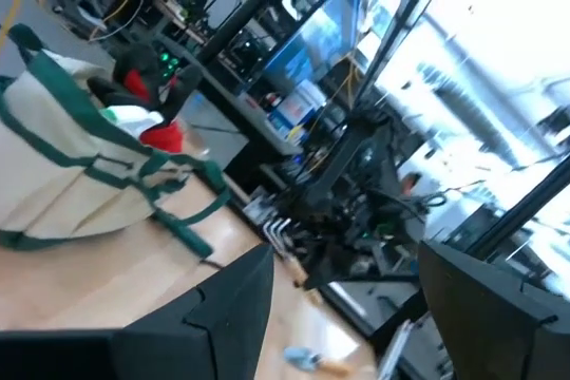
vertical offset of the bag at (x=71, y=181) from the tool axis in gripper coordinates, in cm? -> It's 2.9 centimetres down in the gripper's frame.
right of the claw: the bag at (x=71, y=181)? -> nope
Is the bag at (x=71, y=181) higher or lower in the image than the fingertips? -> The bag at (x=71, y=181) is higher in the image.
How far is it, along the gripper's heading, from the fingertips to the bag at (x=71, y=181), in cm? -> Something like 16.6 centimetres.
